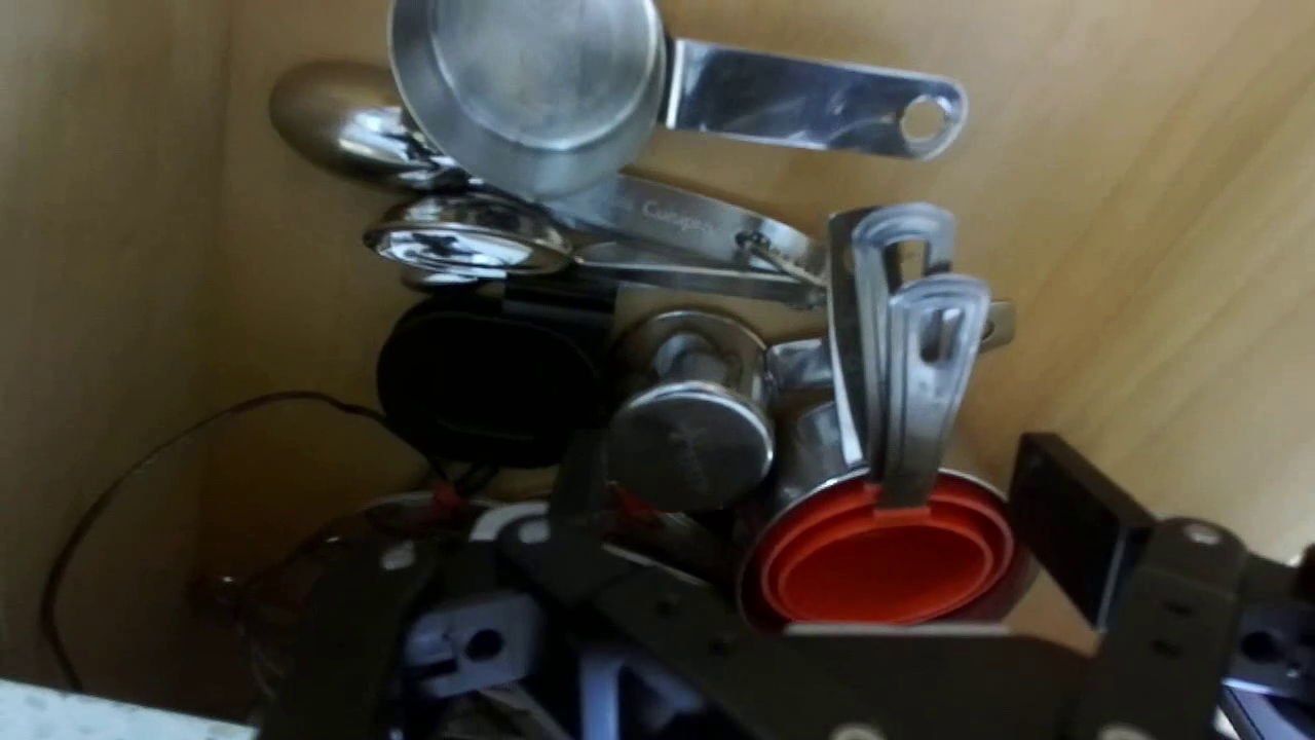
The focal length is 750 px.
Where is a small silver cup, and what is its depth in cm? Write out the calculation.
Pixel: (691, 441)
Opposite edges: (715, 508), (726, 315)
Size in pixels = √((726 - 715)² + (508 - 315)²) = 193 px
True size ≈ 5.5 cm
Depth = focal length · true size / size in pixels = 750 · 5.5 / 193 = 21.4 cm
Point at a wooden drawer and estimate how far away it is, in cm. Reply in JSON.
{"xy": [1151, 236], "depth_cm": 19.8}
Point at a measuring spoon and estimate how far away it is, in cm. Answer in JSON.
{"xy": [889, 576], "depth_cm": 22.0}
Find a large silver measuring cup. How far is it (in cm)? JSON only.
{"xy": [546, 71], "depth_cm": 17.4}
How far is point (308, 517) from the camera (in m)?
0.266
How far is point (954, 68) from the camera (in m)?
0.177
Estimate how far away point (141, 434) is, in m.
0.198
